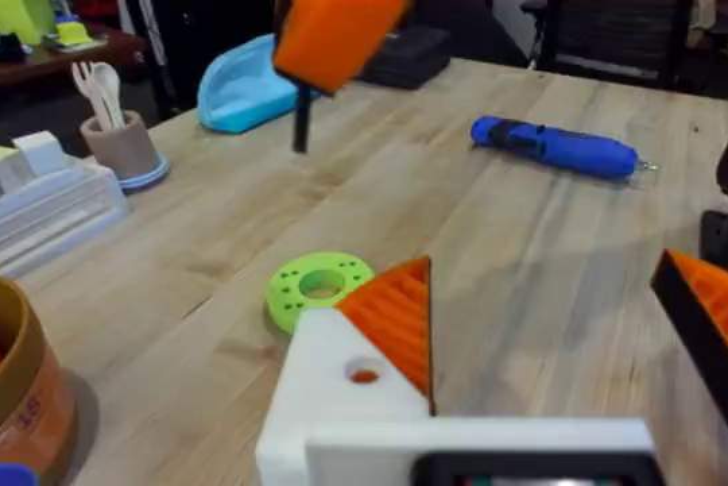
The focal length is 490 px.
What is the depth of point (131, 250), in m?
0.459
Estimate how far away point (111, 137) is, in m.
0.509
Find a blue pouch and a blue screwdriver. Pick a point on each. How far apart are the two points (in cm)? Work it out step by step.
Blue pouch: at (247, 95), depth ≈ 66.6 cm
Blue screwdriver: at (595, 155), depth ≈ 56.3 cm
Gap across the image ≈ 44.8 cm
Depth gap = 66.6 − 56.3 = 10.3 cm
Total distance = √(gap across the image² + depth gap²) = √(44.8² + 10.3²) = 46.0 cm
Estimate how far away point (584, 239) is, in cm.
48.9
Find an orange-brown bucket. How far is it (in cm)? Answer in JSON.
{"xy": [38, 424], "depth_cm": 25.6}
